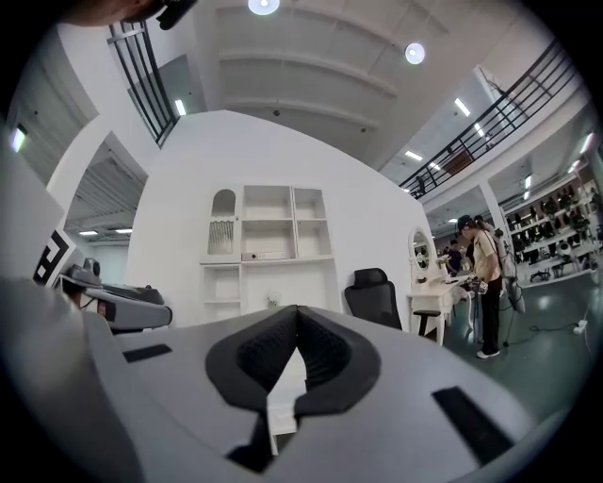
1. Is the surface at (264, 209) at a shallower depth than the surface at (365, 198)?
Yep.
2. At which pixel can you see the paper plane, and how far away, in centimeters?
This photo doesn't show any paper plane.
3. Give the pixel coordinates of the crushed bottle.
The camera can't see the crushed bottle from here.
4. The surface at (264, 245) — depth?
About 125 cm.
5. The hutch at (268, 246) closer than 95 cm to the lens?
Nope.
